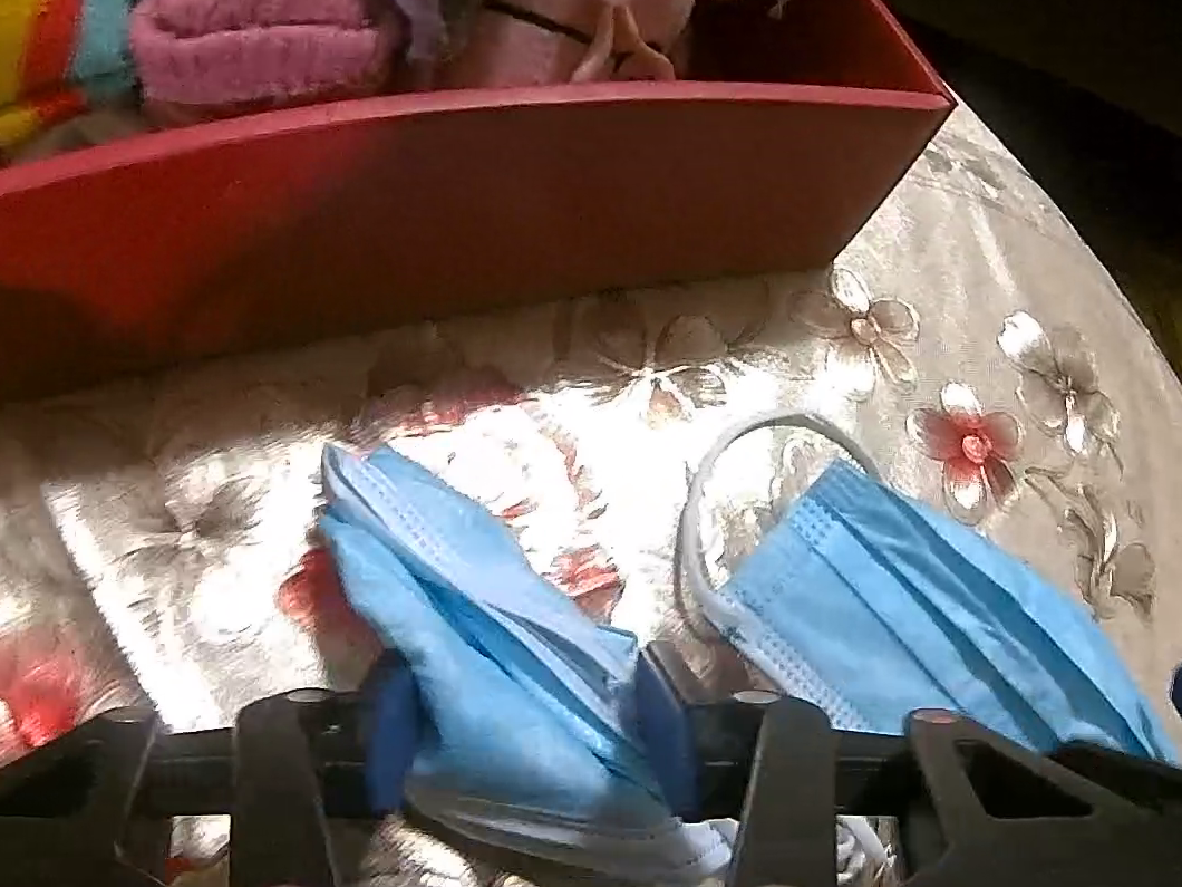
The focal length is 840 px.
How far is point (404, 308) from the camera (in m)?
0.187
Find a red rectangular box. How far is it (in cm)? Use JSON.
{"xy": [289, 227], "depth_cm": 14.9}
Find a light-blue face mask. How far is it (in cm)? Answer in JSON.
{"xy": [530, 760], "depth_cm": 12.7}
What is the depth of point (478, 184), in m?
0.155
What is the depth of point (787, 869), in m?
0.064
